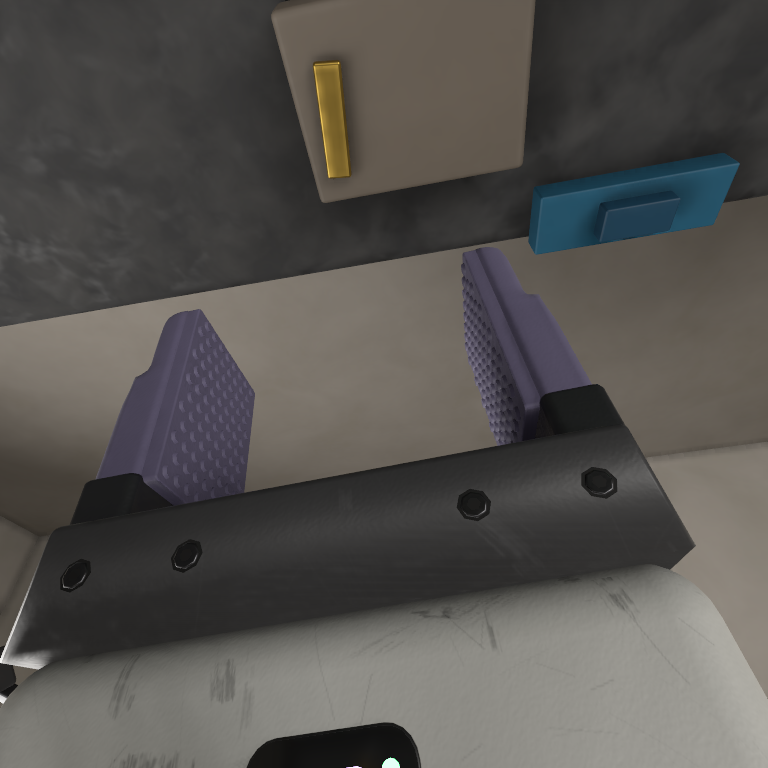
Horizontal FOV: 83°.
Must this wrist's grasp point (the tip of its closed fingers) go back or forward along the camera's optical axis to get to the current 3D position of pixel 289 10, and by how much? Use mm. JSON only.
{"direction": "forward", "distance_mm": 129}

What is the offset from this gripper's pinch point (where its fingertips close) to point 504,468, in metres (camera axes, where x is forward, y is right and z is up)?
(-0.065, 0.029, -0.028)

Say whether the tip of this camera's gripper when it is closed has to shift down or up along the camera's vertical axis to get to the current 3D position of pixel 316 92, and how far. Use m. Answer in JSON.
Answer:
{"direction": "up", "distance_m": 0.176}

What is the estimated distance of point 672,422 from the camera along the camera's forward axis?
1929 millimetres

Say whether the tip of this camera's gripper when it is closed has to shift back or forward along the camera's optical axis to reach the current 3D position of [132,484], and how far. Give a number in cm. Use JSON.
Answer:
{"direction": "back", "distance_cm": 4.8}

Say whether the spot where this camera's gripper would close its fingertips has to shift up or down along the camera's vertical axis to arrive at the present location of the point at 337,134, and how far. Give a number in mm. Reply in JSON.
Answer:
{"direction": "up", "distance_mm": 159}

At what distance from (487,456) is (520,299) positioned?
0.045 metres

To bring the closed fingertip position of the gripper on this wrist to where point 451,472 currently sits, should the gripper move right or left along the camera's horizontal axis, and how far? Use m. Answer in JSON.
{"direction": "right", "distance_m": 0.022}

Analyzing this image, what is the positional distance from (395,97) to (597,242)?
0.735 ft

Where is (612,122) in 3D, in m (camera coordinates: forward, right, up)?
(0.346, 0.182, 0.208)

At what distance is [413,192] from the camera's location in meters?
0.378

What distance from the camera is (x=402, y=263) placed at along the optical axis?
1.253 m

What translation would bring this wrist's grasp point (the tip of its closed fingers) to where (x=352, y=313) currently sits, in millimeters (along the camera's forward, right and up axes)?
(1247, -88, 207)

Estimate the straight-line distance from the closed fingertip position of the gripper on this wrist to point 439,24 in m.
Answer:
0.251

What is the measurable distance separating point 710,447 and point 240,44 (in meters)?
2.526

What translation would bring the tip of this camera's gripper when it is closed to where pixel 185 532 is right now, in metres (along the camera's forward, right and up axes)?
(-0.062, -0.019, -0.039)

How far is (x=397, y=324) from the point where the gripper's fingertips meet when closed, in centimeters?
130.4

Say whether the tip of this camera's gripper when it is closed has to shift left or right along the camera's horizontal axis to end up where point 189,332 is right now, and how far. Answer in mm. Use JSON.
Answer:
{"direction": "left", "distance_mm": 38}

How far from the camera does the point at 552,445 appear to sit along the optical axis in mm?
66

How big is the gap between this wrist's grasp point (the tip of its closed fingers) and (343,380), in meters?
1.480
